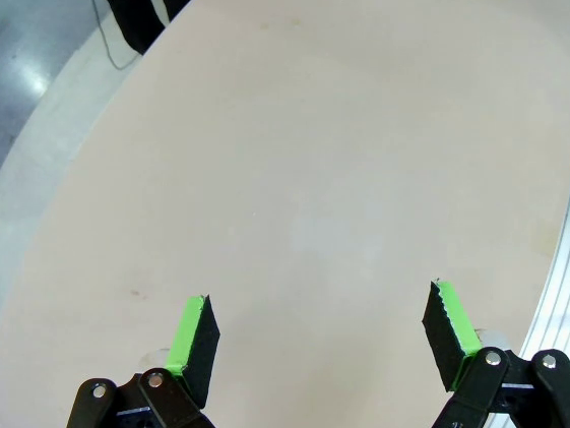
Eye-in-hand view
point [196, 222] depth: 403mm
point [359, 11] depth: 465mm
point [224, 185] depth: 412mm
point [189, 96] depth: 439mm
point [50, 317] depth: 380mm
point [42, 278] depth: 391mm
